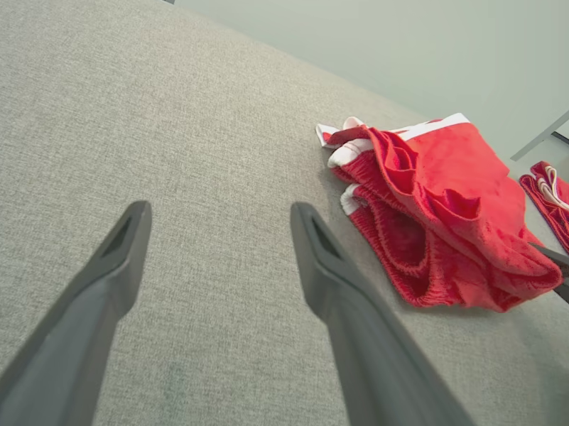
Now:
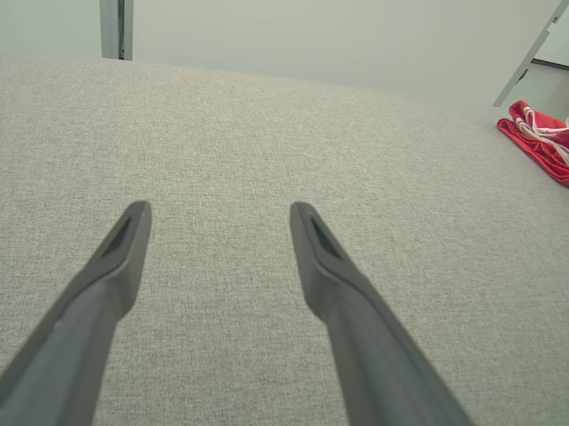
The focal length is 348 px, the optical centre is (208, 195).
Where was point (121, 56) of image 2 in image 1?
out of view
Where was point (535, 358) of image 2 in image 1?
[515, 413]
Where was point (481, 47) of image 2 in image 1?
[517, 100]
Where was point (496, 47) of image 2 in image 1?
[530, 104]
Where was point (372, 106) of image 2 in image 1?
[409, 125]
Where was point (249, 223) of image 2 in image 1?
[275, 205]
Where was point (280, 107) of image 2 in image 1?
[323, 98]
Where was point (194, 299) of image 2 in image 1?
[205, 268]
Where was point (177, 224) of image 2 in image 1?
[201, 185]
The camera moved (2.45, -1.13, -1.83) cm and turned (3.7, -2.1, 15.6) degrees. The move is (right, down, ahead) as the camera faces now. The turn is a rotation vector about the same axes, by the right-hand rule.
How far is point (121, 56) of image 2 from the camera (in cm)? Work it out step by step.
In image 1: out of view, so can't triangulate
Depth by eye ≈ 73.0 cm
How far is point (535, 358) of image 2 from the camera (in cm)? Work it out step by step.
In image 1: (515, 413)
Lens distortion: too large to triangulate
Depth by eye ≈ 20.8 cm
